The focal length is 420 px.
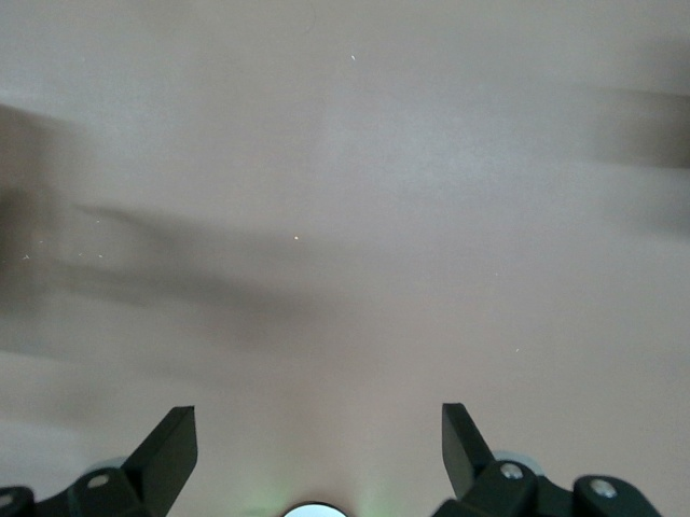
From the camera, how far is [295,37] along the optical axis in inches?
23.24

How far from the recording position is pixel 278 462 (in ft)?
2.334

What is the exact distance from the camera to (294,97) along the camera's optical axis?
0.605 meters

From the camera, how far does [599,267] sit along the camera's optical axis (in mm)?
627

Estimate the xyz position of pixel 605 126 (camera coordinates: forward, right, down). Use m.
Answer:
(0.591, 0.369, -0.191)

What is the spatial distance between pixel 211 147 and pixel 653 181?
0.651 meters

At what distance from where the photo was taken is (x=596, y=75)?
22.84 inches

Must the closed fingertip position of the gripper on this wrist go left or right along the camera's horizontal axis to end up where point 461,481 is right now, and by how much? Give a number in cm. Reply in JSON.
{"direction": "right", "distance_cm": 4.6}

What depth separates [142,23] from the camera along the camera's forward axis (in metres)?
0.596

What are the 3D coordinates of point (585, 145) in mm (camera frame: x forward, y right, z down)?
(597, 344, -165)

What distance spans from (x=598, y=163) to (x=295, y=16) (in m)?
0.483

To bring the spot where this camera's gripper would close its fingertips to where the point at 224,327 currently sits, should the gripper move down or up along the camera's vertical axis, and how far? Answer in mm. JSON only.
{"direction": "down", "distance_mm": 50}

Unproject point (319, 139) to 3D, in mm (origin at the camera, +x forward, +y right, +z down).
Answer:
(614, -41, -178)

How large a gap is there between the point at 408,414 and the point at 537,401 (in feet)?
0.686

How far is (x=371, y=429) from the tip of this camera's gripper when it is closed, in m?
0.575

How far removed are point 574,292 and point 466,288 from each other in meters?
0.165

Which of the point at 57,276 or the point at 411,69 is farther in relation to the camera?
the point at 57,276

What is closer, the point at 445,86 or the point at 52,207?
the point at 445,86

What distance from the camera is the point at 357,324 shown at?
2.168ft

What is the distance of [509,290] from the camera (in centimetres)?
64.0

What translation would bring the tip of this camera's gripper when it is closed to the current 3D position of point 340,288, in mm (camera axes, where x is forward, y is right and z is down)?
(488, -1, -16)

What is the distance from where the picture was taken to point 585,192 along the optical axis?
60.9 centimetres

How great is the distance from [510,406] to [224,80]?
26.45 inches

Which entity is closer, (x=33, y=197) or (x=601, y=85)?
(x=601, y=85)

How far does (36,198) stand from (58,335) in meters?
0.226
